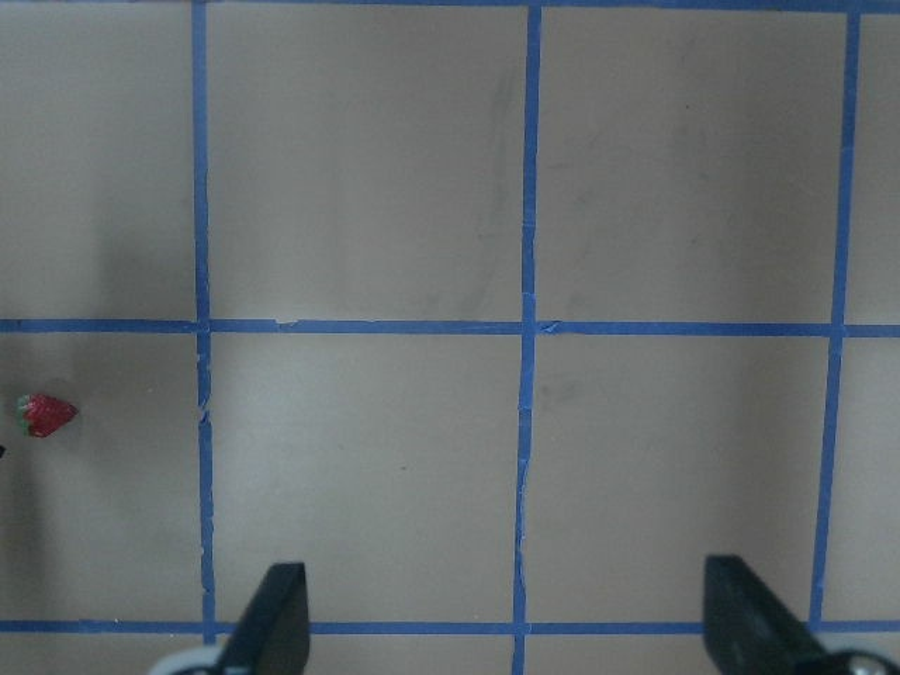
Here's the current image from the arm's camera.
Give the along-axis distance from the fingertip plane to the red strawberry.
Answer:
Close to 301 mm.
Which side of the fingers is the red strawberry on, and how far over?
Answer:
Approximately 308 mm to the left.
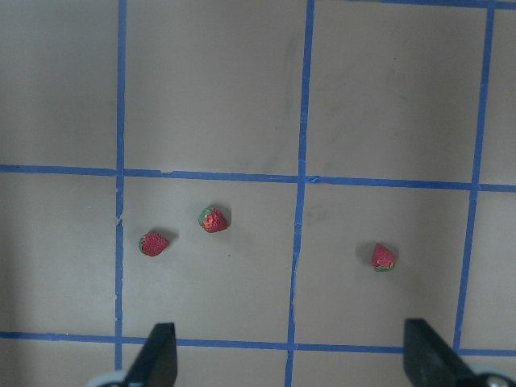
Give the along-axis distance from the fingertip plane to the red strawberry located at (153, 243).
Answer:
Close to 320 mm.
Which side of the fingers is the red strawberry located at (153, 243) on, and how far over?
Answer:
Approximately 152 mm to the left.
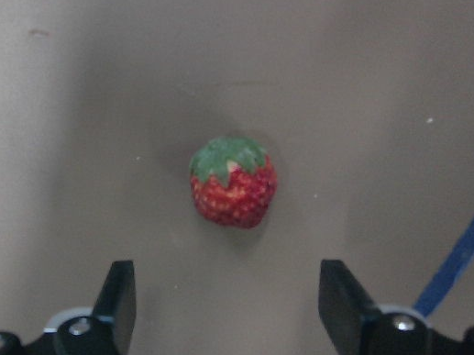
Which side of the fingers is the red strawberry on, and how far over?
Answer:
Approximately 1 mm to the right.
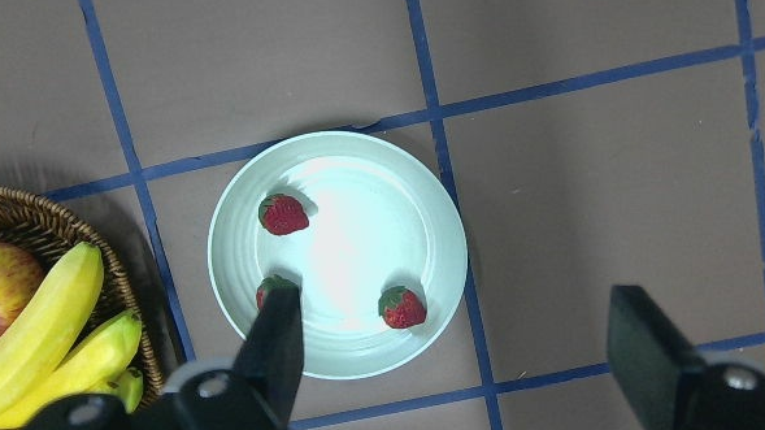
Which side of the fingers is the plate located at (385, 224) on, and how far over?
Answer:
Approximately 39 mm to the left.
